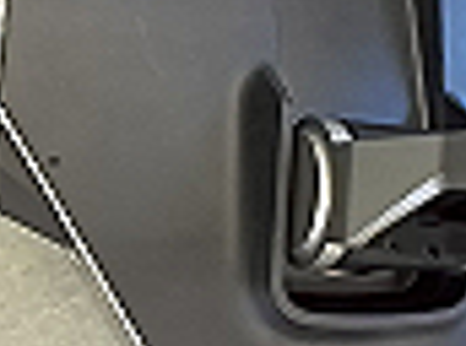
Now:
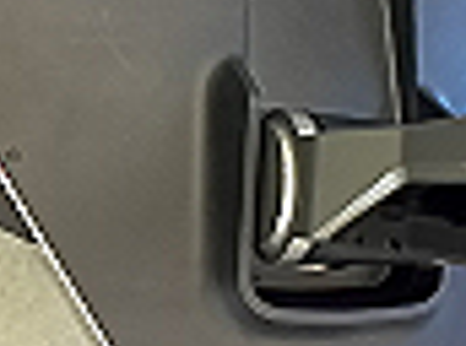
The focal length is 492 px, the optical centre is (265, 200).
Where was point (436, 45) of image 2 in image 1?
[464, 52]
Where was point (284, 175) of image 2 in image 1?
[317, 181]
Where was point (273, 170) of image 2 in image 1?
[306, 176]
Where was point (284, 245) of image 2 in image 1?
[317, 251]
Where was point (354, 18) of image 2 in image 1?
[382, 25]
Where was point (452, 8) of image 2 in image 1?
out of view
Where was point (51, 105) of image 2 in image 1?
[90, 113]
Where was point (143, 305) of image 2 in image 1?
[178, 309]
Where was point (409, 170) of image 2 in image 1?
[448, 176]
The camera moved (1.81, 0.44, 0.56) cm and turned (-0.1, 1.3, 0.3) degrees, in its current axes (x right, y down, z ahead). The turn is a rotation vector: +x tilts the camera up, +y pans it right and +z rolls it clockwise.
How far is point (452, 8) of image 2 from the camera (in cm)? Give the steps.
Match in image 1: out of view, so can't triangulate
Estimated depth ≈ 54.3 cm
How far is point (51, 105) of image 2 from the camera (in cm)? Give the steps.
Match in image 1: (90, 113)
Lens distortion: small
Without the rotation = (90, 113) rotated by (0.1, -1.3, -0.3) degrees = (77, 112)
Parallax in x = 77 - 51 = 26 px
Pixels from centre = 77 - 265 = -188 px
Depth = (focal length · move right - pixels from centre · move ahead) / parallax = (492 · 1.81 - (-188) · 0.56) / 26 = (890.52 - (-105.28)) / 26 = 995.8 / 26 = 38.3 cm
